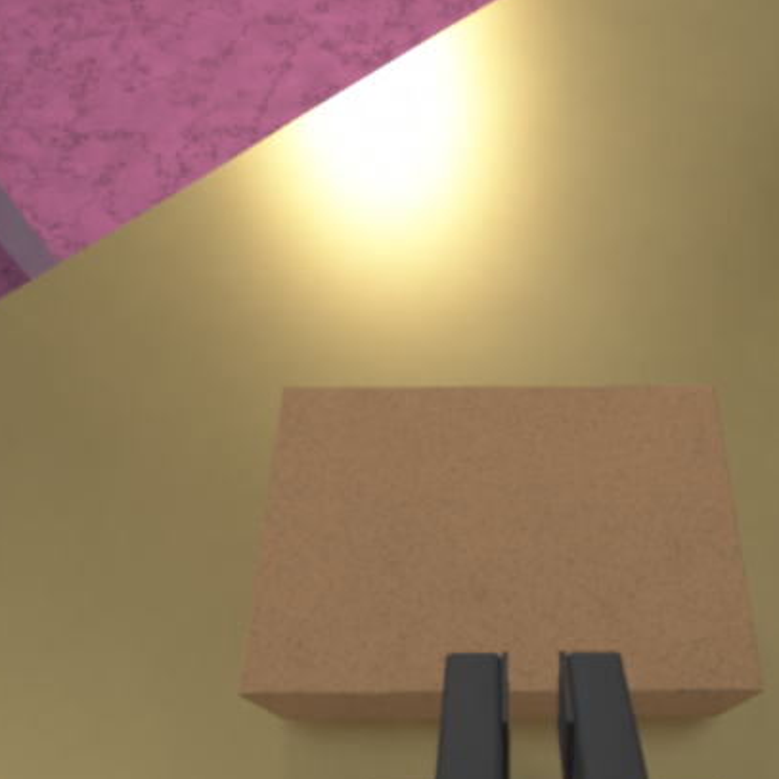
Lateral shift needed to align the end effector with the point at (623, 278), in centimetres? Right: 6.3 centimetres
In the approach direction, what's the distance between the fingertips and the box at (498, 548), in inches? 4.8 inches
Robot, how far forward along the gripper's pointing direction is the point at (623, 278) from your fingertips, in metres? 0.299 metres
